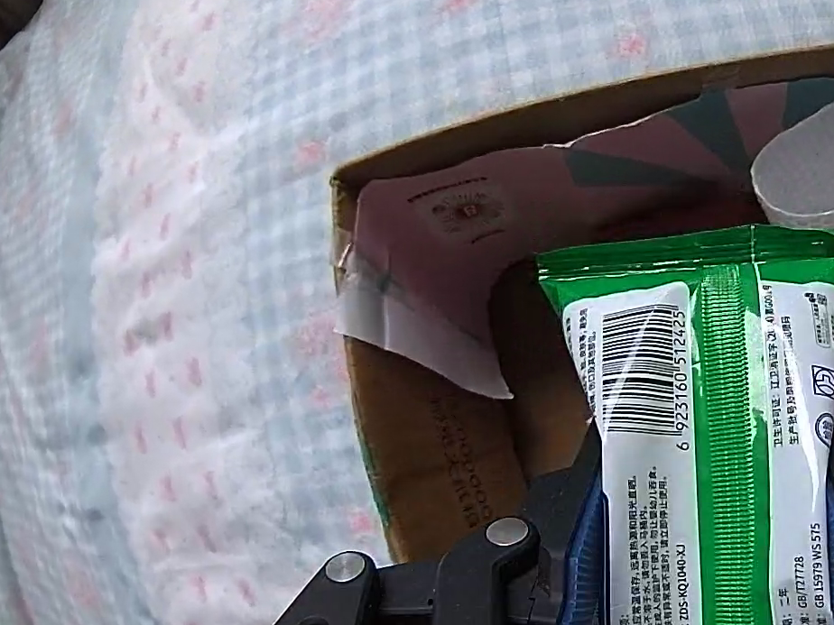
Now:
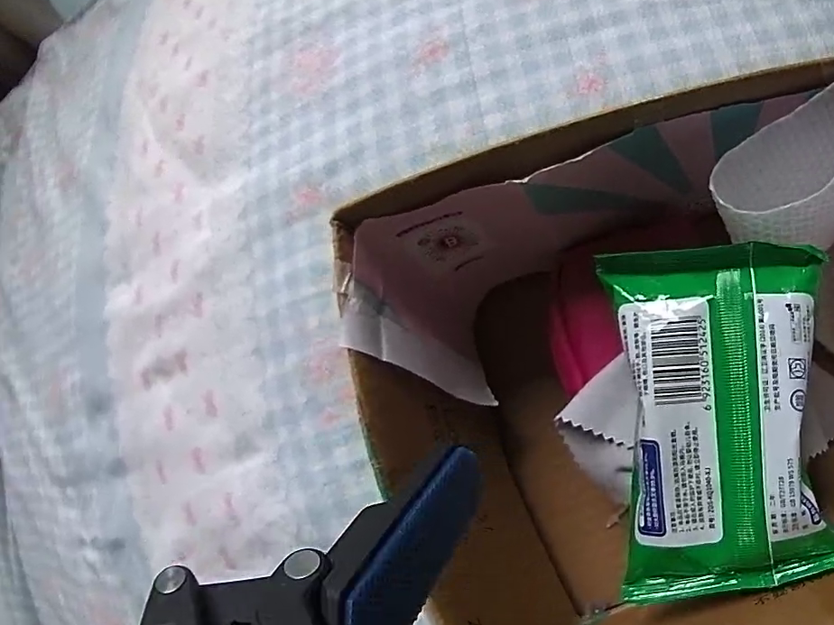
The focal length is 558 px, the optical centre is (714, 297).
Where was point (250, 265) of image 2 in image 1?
[244, 223]
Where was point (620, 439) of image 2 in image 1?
moved
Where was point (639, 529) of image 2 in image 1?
moved
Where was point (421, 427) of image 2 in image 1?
[425, 424]
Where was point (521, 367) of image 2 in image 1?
[539, 355]
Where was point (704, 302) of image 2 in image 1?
moved
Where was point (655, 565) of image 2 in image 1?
moved
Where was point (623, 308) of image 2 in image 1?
moved
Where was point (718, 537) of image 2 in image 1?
moved
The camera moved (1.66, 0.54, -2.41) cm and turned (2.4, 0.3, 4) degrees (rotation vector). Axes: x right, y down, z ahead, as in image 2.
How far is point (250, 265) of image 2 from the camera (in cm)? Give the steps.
In image 1: (244, 223)
Lens distortion: too large to triangulate
Estimated depth ~ 23.3 cm
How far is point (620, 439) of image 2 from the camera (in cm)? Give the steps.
In image 1: it moved, so can't triangulate
Estimated depth ~ 19.3 cm
